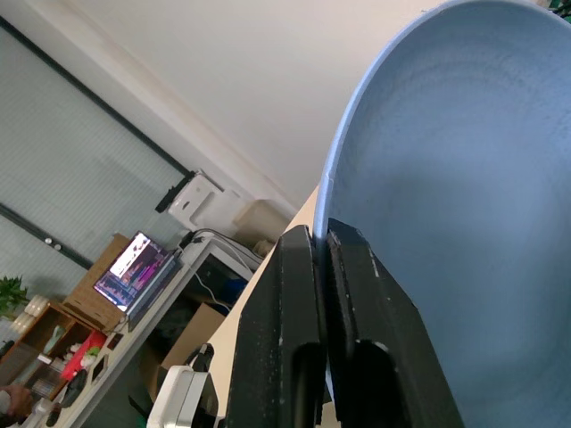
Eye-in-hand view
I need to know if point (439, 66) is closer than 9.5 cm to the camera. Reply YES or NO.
NO
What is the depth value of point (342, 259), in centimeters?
Depth: 7.4 cm.
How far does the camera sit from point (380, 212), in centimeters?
12.6 cm from the camera.
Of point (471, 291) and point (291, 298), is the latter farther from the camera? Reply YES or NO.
NO
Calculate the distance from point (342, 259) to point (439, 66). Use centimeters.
Roughly 9.9 cm.
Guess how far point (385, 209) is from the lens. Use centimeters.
12.8 cm or so.
